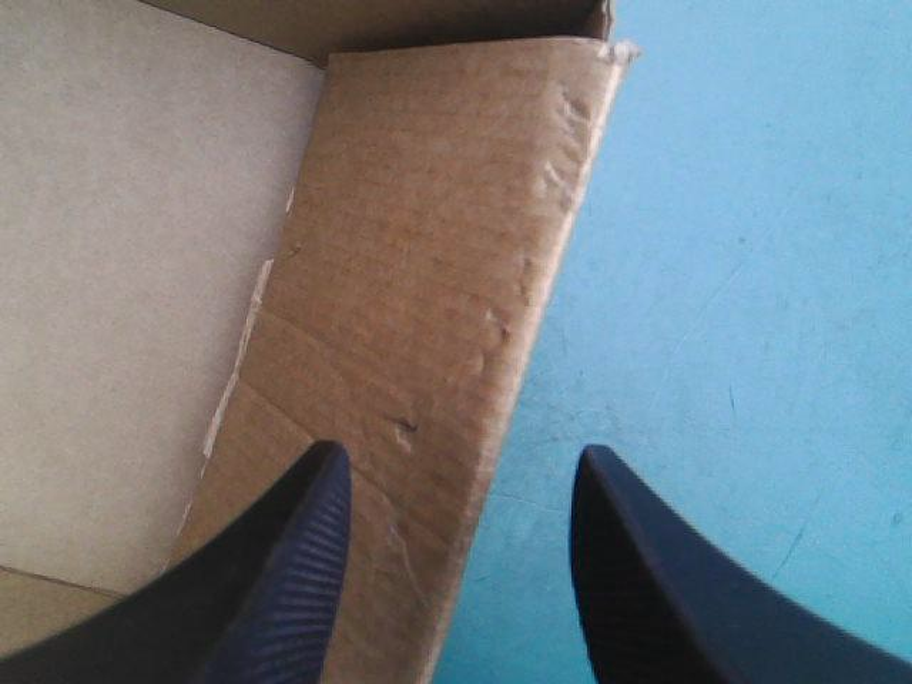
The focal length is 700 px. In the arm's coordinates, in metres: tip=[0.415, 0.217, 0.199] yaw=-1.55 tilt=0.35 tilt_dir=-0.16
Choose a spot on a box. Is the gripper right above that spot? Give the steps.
Box: pixel (385, 319)
Where the gripper would land: (458, 480)
Error right in the image ≈ -0.014 m
Error up in the image ≈ 0.029 m
Image right, in the arm's axes = (cos(yaw), sin(yaw)) = (cos(-1.55), sin(-1.55)) = (0.021, -1.000)
Image up, in the arm's axes = (-sin(yaw), cos(yaw)) = (1.000, 0.021)
Move = error right × image right + error up × image up = -0.014 × (0.021, -1.000) + 0.029 × (1.000, 0.021) = (0.029, 0.015) m
New position = tip + move = (0.415, 0.217) + (0.029, 0.015) = (0.444, 0.232) m
Distance to move = √(0.029² + 0.015²) = 0.033 m
Lined up (within 0.02 m)? 0.033 ≥ 0.02, so no
